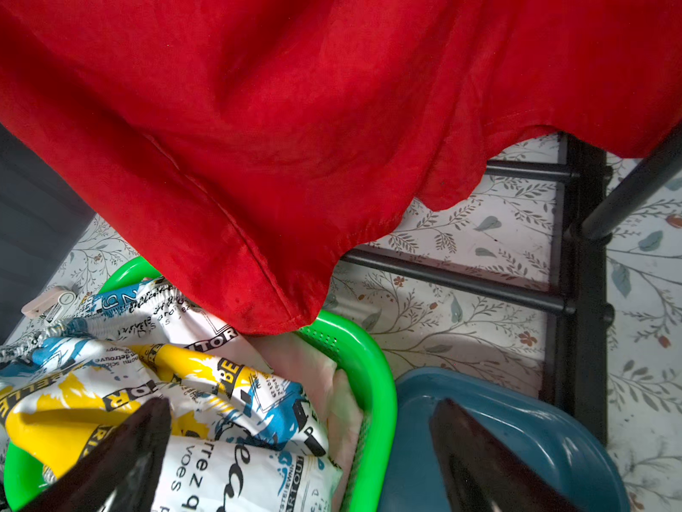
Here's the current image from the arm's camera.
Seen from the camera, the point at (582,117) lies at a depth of 11.6 inches.
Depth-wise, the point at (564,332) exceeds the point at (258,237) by 2.4 inches.
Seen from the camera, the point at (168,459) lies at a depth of 6.4 inches.
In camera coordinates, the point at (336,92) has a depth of 7.1 inches.
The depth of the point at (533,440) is 11.2 inches.
